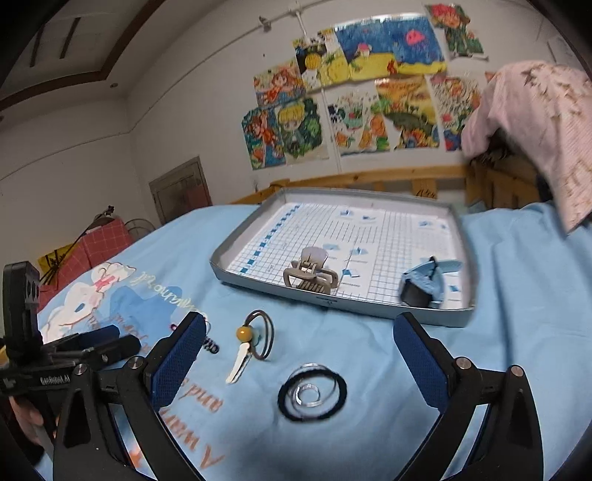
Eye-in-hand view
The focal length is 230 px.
Q: Can you tell if the point at (251, 109) is more than 800 millimetres away from the camera? Answer yes or no.
A: yes
Q: So how far away from us is the point at (409, 97) in this picture, in millimetres? A rough figure will do. Just the number.
A: 774
Q: How far does the point at (131, 184) lie from the point of view of this shot, in millimetres? A rough figure will do. Just the number.
A: 1931
Q: Find the distance between the point at (212, 315) and the camera. Use millimetres. A rough figure will do. Just the number.
A: 280
Q: Camera-to-point at (343, 352) range, in millimetres? A rough figure will do. Just the number.
A: 199
Q: how far away is the point at (234, 161) from the camera in this shot
Use millimetres. A rough figure will do. Just the number.
A: 1350
Q: Where along the depth axis is the point at (294, 63), counting from the camera, in millimetres? A rough figure will do. Just the number.
A: 907
